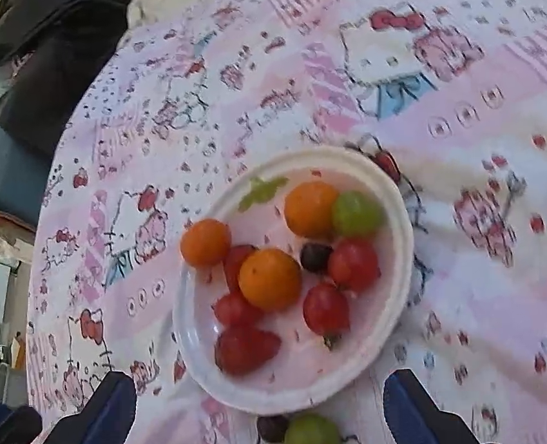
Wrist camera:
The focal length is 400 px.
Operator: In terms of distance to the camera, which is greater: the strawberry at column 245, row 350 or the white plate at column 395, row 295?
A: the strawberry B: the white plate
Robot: A: the strawberry
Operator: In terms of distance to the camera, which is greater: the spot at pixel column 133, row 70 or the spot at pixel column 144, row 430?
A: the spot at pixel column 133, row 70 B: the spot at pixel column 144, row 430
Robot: A: the spot at pixel column 133, row 70
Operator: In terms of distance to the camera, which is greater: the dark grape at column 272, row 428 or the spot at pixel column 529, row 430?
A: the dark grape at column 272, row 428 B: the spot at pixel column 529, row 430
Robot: A: the dark grape at column 272, row 428
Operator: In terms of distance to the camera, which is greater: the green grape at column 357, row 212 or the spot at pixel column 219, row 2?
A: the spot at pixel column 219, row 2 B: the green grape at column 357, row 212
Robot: A: the spot at pixel column 219, row 2
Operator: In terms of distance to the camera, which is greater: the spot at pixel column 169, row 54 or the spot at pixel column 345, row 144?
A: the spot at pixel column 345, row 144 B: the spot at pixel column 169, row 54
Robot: B: the spot at pixel column 169, row 54
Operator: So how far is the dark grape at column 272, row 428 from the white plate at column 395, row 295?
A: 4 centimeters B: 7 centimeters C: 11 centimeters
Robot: C: 11 centimeters
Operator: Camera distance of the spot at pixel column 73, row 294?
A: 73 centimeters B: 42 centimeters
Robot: B: 42 centimeters
